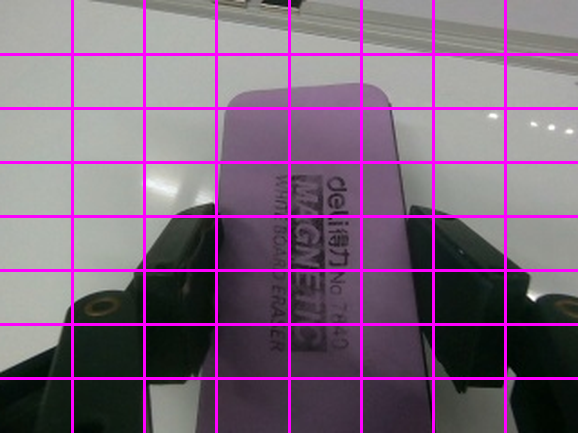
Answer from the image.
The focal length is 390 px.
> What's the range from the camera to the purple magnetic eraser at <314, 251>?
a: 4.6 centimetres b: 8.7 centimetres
b: 8.7 centimetres
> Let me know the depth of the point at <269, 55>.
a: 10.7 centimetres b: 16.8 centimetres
b: 16.8 centimetres
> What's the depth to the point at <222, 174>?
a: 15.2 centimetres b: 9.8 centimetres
b: 9.8 centimetres
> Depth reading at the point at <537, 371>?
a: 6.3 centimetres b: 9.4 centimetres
a: 6.3 centimetres
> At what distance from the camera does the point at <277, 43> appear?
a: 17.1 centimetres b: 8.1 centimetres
a: 17.1 centimetres
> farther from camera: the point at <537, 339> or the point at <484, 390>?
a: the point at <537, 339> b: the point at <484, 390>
b: the point at <484, 390>
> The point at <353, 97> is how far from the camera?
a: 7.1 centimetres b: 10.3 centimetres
b: 10.3 centimetres
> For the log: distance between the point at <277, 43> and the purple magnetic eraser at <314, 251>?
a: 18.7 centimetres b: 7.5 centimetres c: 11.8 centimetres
c: 11.8 centimetres
